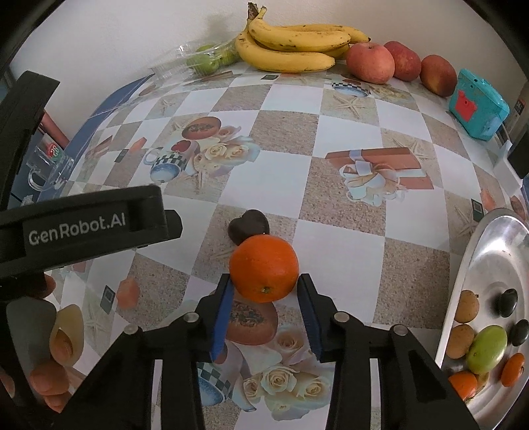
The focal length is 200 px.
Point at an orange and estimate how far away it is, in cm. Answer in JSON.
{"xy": [263, 265], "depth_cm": 10.1}
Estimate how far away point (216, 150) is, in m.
0.188
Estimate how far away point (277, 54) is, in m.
0.216
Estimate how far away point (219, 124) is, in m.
0.204
